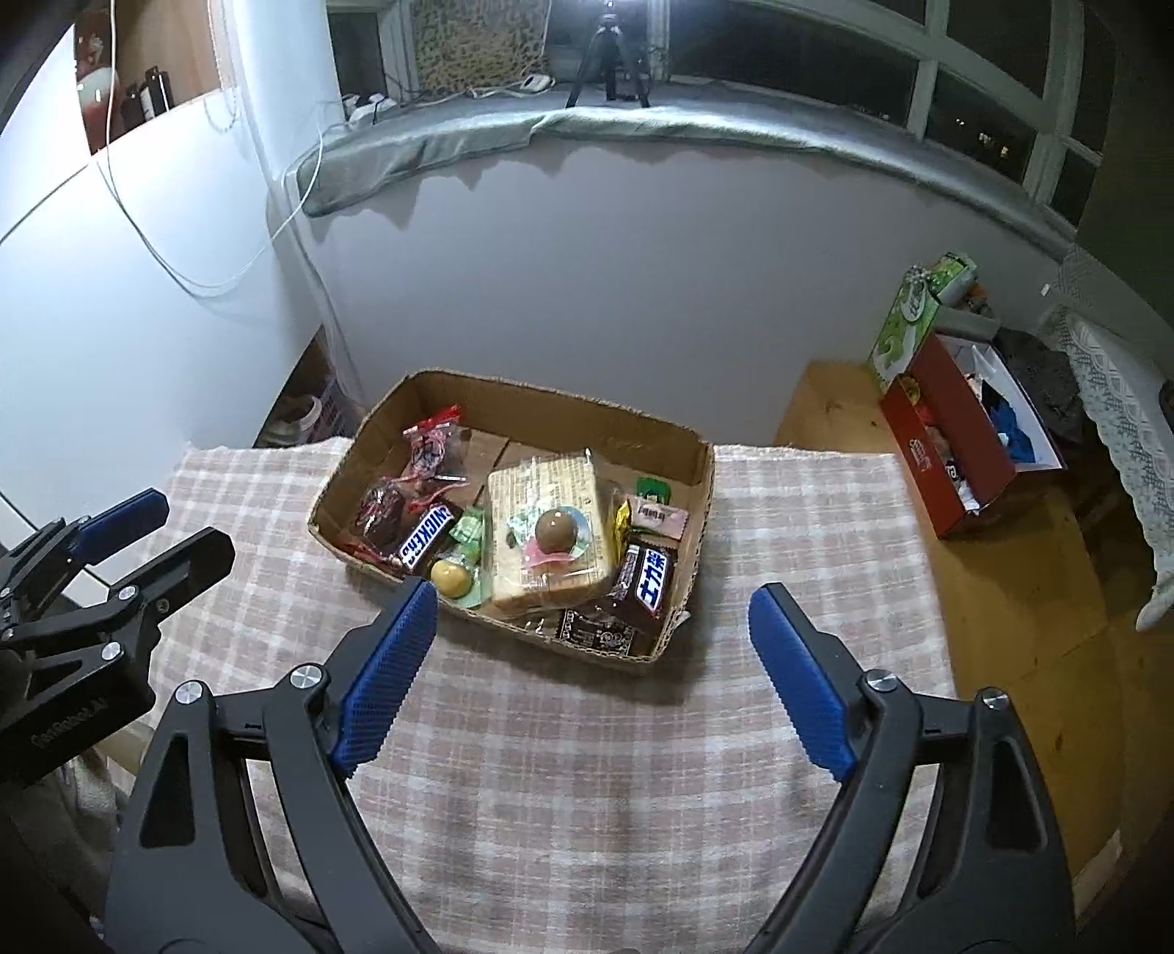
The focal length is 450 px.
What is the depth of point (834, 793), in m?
0.206
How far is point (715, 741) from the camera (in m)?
0.242
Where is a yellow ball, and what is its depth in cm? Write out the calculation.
Location: (450, 577)
Edge pixels: (441, 559), (465, 597)
Span in pixels = √((465 − 441)² + (597 − 559)²) = 45 px
Real span ≈ 3.1 cm
Distance from the camera = focal length × real span / span in pixels = 450 × 3.1 / 45 = 31.0 cm
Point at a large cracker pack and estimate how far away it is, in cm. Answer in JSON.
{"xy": [547, 507], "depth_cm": 30.2}
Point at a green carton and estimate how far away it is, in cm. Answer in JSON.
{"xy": [910, 316], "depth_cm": 62.9}
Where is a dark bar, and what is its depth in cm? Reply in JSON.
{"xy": [650, 577], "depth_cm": 27.2}
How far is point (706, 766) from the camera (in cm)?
23.2
